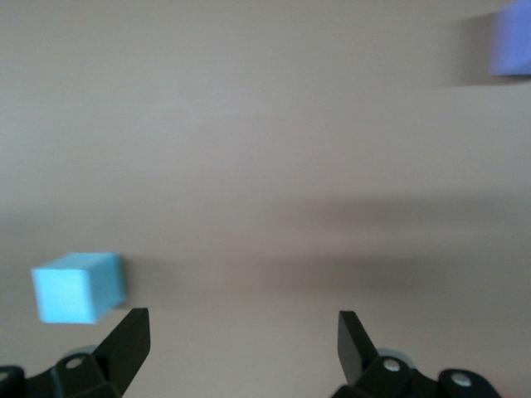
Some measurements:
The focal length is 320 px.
forward distance from the jaw tips along the gripper's axis to the blue block at (511, 51): 15.2 cm
the sky-blue block at (78, 286) sideways distance from gripper: Left 18.9 cm
the blue block at (511, 51) left-right relation to gripper: Right
the sky-blue block at (78, 286) distance along gripper axis: 17.1 cm
